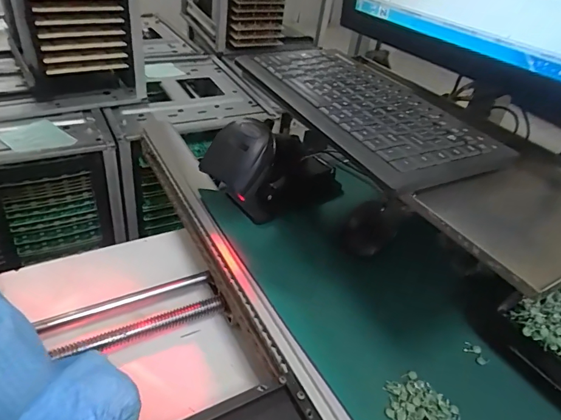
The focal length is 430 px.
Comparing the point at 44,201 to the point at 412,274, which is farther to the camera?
the point at 44,201

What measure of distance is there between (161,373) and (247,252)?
17.2 centimetres

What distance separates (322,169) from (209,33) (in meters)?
0.756

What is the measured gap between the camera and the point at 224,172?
0.471 m

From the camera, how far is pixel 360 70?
0.523 m

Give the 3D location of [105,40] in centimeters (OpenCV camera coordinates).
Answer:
(-31.0, -30.1, 75.9)

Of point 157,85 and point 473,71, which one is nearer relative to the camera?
point 473,71

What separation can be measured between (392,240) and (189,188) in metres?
0.275

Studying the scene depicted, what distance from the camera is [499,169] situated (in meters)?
0.390

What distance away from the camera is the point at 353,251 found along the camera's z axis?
1.711ft

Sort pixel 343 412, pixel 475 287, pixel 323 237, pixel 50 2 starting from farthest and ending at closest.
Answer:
pixel 50 2, pixel 323 237, pixel 475 287, pixel 343 412

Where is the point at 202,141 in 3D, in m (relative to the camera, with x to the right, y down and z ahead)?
(-0.154, -0.136, 0.845)

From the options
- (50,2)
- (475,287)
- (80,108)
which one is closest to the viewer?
(475,287)

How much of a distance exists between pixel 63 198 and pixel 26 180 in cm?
9.3

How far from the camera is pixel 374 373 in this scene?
403 mm

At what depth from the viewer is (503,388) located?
412 millimetres

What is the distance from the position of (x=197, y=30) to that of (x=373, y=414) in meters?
1.187

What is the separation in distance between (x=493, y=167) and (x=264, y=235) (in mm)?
267

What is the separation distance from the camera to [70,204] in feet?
2.768

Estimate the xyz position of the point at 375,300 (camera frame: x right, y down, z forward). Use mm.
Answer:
(106, 101, 480)

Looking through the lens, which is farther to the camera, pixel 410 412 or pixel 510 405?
pixel 510 405

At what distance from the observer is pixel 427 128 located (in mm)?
414

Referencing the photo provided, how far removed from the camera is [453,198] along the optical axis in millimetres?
372
